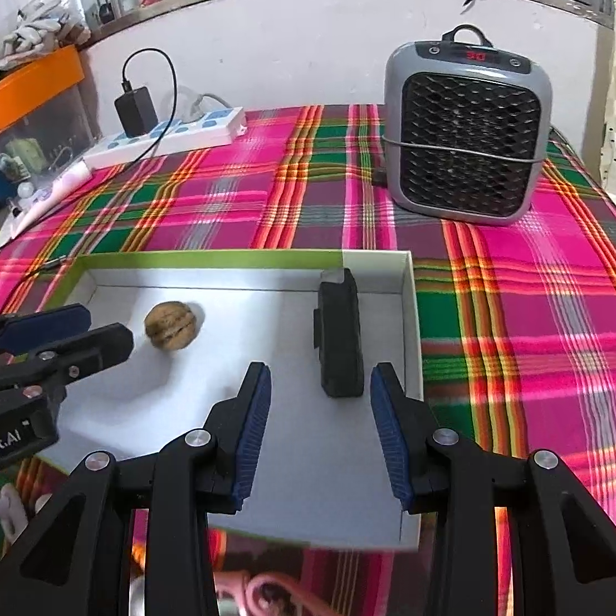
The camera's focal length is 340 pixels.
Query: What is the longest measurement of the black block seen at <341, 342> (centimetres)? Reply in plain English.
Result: The true length of the black block seen at <341, 342>, not its pixel size, is 6.0 centimeters.
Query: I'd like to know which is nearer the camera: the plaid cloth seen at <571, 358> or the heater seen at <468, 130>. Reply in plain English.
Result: The nearer to the camera, of the plaid cloth seen at <571, 358> and the heater seen at <468, 130>, is the plaid cloth.
